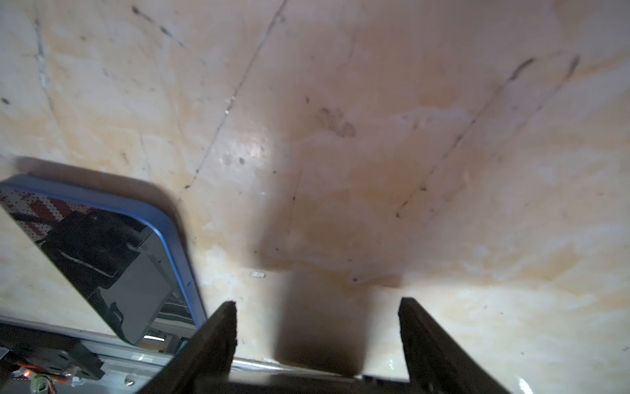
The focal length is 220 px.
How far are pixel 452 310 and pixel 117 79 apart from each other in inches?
6.29

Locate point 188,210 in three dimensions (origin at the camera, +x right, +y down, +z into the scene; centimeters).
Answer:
(-5.6, 0.7, 9.5)

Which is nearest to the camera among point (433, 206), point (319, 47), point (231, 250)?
point (319, 47)

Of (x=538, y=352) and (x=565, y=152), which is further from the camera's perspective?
(x=538, y=352)

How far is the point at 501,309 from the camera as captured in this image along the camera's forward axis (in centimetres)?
10.5

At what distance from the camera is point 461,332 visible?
11.8 centimetres

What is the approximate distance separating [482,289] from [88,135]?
169mm

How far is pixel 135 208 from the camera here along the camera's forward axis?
0.284ft

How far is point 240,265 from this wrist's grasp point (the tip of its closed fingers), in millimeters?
44

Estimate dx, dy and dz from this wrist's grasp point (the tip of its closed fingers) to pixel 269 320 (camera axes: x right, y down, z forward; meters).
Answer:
(-0.029, 0.024, 0.042)

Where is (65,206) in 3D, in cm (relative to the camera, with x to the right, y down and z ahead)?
(-10.2, 0.5, 8.9)

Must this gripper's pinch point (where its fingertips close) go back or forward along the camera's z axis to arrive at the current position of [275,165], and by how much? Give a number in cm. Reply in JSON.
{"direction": "back", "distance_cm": 1.7}

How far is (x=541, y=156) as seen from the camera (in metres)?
0.065

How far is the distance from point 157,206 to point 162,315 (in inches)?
3.11

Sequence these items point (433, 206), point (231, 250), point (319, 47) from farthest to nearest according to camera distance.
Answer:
point (231, 250) > point (433, 206) > point (319, 47)

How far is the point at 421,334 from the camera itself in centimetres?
7.4

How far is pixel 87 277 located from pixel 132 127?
9.7 cm

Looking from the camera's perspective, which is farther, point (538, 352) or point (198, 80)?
point (538, 352)

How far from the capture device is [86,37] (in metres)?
0.062

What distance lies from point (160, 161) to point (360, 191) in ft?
0.245

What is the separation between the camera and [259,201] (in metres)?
0.086

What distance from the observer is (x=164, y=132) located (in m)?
0.075

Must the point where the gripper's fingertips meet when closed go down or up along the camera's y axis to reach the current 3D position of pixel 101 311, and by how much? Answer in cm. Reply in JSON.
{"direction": "down", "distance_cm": 2.1}

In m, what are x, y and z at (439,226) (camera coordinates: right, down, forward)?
(0.045, 0.012, 0.083)

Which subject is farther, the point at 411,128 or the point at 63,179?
the point at 63,179

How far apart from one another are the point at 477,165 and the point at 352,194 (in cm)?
3.9

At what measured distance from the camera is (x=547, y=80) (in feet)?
0.179
